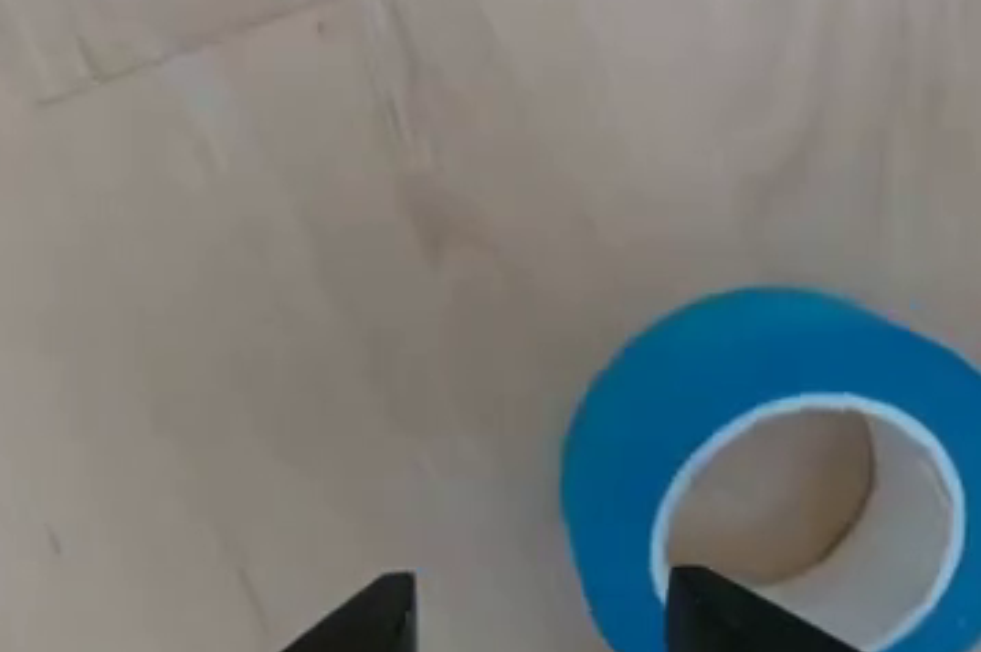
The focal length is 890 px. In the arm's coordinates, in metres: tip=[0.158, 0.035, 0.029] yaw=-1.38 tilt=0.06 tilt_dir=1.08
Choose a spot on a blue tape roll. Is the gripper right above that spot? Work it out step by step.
Blue tape roll: pixel (798, 489)
Spot straight below the gripper: (526, 492)
Offset right in the picture ≈ 0.044 m
Offset up in the picture ≈ 0.001 m
Picture right, in the arm's axes = (cos(yaw), sin(yaw)) = (cos(-1.38), sin(-1.38)) = (0.190, -0.982)
Picture up, in the arm's axes = (-sin(yaw), cos(yaw)) = (0.982, 0.190)
Move = offset right × picture right + offset up × picture up = 0.044 × (0.190, -0.982) + 0.001 × (0.982, 0.190) = (0.009, -0.043) m
Target = tip + move = (0.158, 0.035) + (0.009, -0.043) = (0.167, -0.008) m
Length of the move = √(0.009² + (-0.043)²) = 0.044 m
Lined up (within 0.02 m)? 0.044 ≥ 0.02, so no
